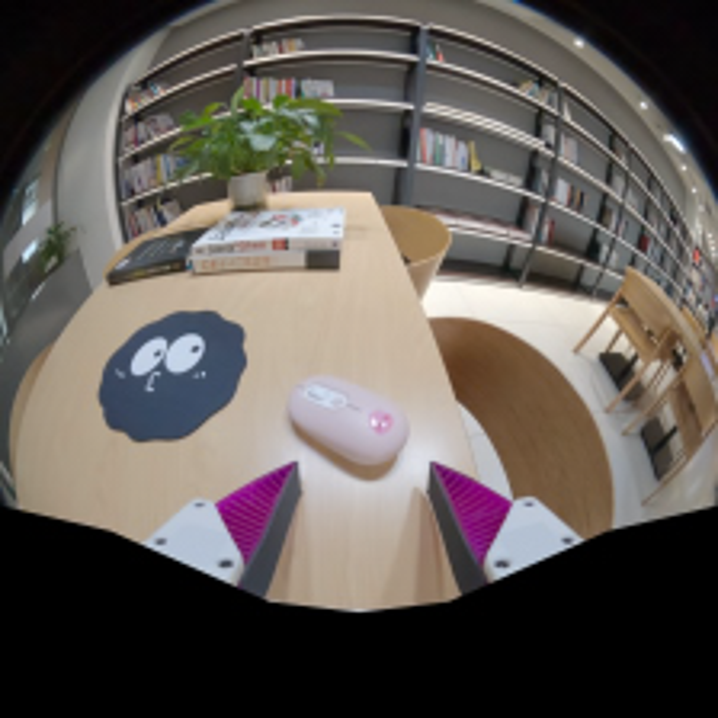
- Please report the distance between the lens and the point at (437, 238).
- roughly 73.5 centimetres
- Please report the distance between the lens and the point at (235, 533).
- roughly 8.1 centimetres
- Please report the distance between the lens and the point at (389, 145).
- roughly 154.9 centimetres
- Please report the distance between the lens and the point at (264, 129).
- roughly 39.8 centimetres
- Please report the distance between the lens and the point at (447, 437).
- roughly 23.4 centimetres
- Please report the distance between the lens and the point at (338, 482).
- roughly 20.1 centimetres
